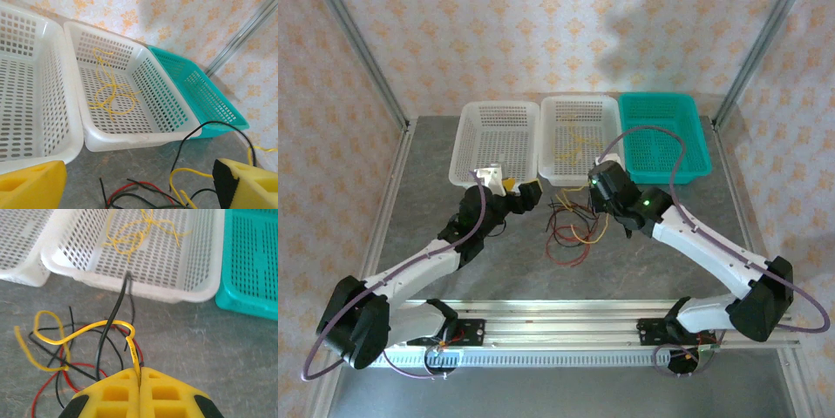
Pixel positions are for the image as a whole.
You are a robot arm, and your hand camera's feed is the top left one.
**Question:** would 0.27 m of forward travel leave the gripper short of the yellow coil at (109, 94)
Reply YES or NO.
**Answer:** YES

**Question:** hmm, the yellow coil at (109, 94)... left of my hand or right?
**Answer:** Left

